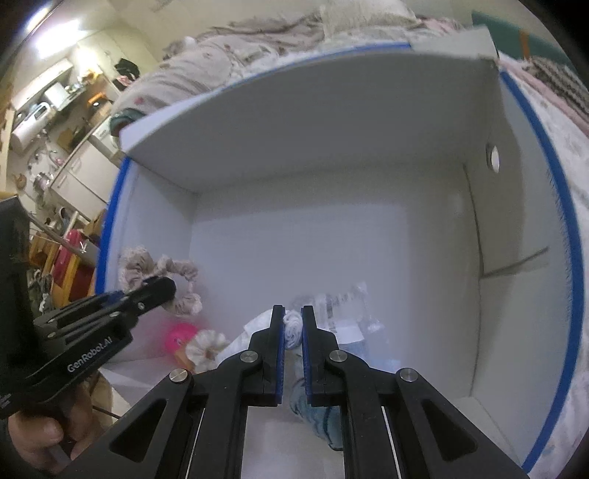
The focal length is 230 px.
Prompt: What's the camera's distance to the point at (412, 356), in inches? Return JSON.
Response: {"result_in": 6.0}

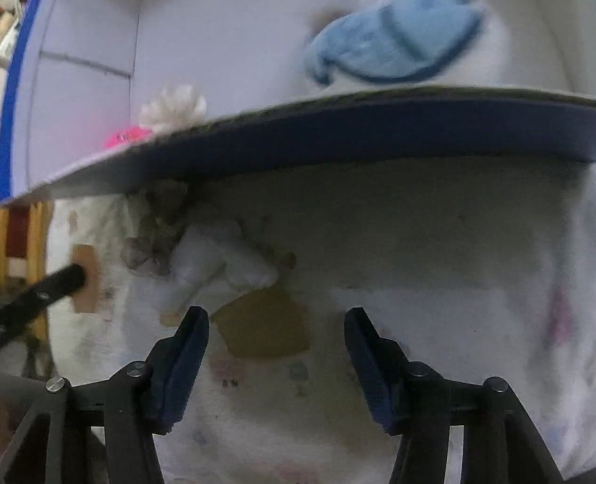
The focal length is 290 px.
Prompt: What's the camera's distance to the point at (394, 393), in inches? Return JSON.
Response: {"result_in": 2.8}

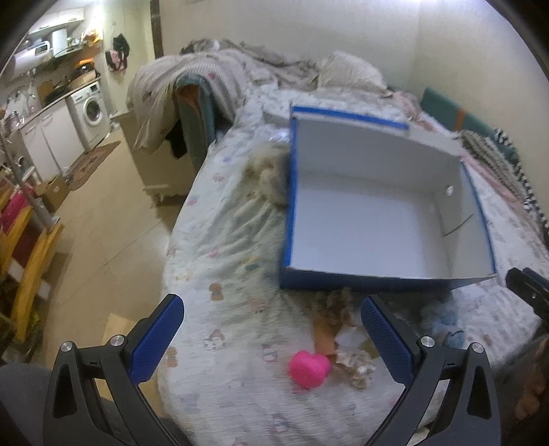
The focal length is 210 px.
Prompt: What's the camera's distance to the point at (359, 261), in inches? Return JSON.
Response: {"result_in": 12.2}

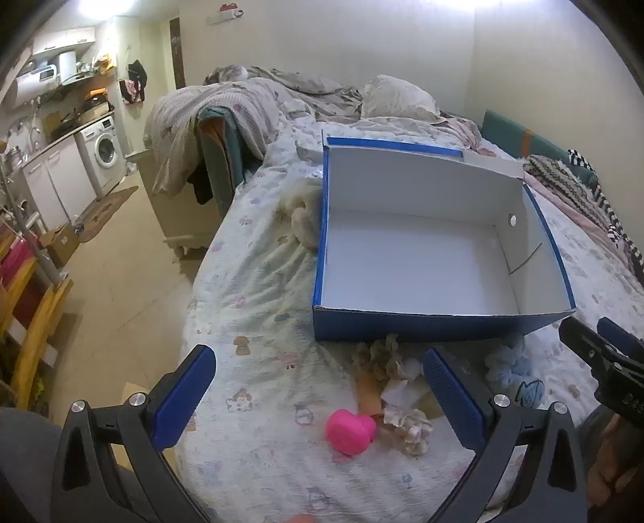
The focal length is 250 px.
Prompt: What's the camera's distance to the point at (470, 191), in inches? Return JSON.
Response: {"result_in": 13.0}

